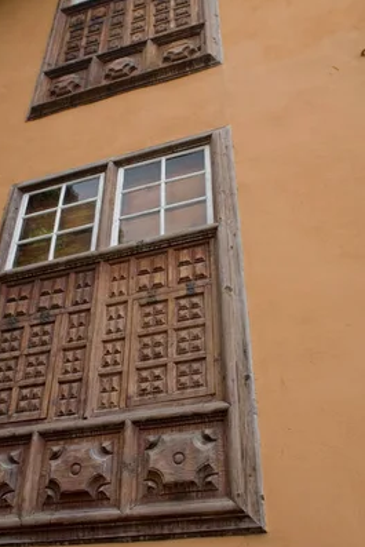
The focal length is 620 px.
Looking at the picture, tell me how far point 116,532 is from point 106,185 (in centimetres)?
254

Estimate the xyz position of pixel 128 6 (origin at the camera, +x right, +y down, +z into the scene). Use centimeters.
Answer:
(-56, -281, 641)

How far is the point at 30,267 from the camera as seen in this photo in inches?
167

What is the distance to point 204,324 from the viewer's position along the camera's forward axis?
3528 mm

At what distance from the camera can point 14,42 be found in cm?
671

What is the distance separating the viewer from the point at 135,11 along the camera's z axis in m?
6.31

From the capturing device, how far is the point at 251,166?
4.26 metres

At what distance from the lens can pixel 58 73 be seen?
5.99 m

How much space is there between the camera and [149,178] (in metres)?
4.62

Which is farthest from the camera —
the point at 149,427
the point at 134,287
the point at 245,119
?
the point at 245,119

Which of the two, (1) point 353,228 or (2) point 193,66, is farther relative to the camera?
(2) point 193,66

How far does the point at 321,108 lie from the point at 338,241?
127 centimetres

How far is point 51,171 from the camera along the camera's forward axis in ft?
16.4

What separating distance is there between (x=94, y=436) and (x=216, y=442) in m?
0.68

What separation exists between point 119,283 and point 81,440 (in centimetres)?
105

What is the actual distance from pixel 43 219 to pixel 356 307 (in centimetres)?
250

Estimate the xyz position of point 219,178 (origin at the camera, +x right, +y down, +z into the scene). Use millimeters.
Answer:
(254, -651, 4237)

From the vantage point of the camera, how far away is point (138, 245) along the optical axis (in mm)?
4046

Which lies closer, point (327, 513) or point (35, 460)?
point (327, 513)

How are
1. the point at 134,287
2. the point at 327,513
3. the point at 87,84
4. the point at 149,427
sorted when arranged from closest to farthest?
the point at 327,513, the point at 149,427, the point at 134,287, the point at 87,84

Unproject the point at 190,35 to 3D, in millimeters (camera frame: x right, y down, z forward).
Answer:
(76, -2192, 5645)

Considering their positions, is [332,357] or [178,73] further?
[178,73]

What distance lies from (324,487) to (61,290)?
210 cm
